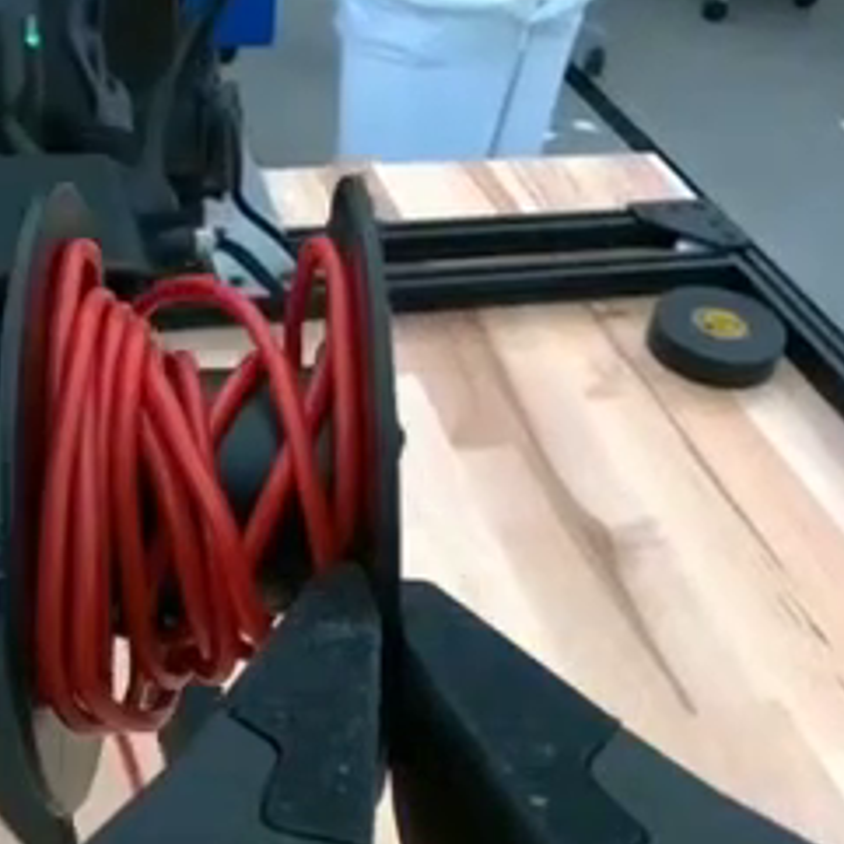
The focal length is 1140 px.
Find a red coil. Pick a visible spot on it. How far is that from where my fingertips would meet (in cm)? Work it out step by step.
Where the fingertips would meet: at (385, 619), depth ≈ 10.9 cm
Red coil: at (134, 425), depth ≈ 12.4 cm
Ahead = object depth - fingertip depth = 12.4 - 10.9 = 1.5 cm
Right of the fingertips ≈ -2.6 cm
Down from the fingertips ≈ -1.9 cm
Total distance = sqrt(ahead^2 + right^2 + down^2) = sqrt(1.5^2 + (-2.6)^2 + (-1.9)^2) = 3.6 cm
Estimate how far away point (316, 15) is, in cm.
293.6
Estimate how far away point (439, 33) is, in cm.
167.0
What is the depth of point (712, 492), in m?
0.57
